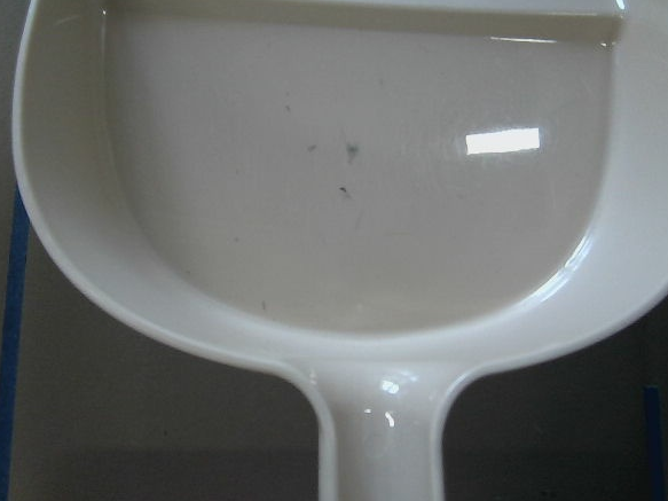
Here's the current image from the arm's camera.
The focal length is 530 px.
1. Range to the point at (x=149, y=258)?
8.2 inches
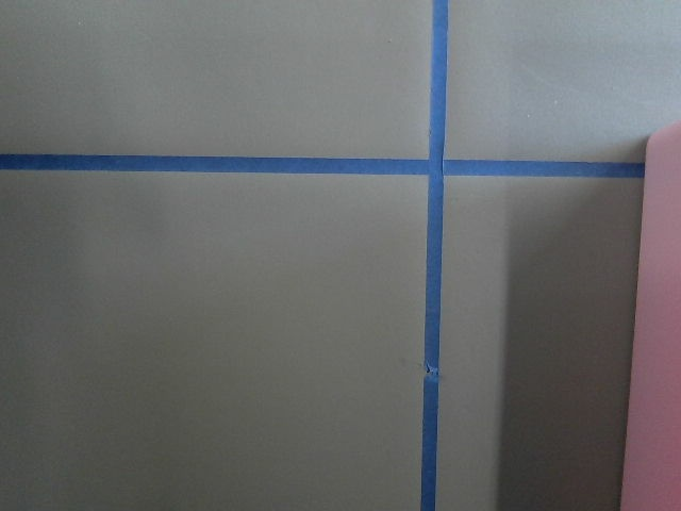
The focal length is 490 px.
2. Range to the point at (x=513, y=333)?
12.9 inches
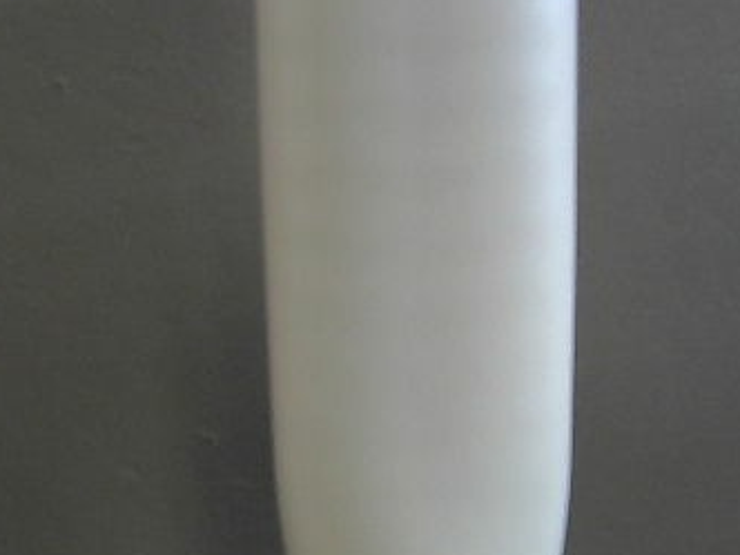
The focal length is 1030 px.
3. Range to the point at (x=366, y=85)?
4.3 inches
